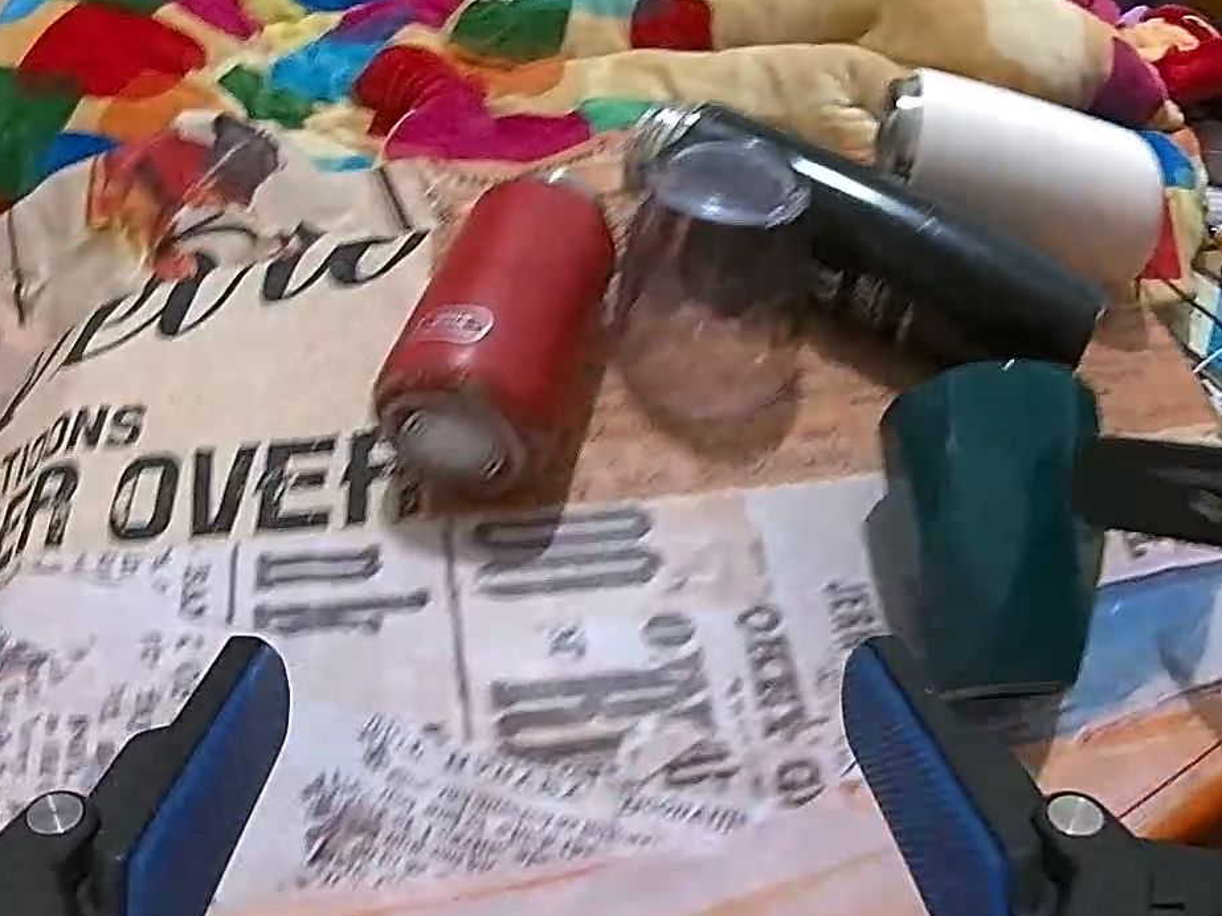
The estimated distance from the red bottle seen at <479, 383> to the colourful blanket seen at <310, 24> is 764 mm.
The physical width of the red bottle comes out to 56 mm.
Between the red bottle and the colourful blanket seen at <310, 24>, the lens is nearest to the red bottle.
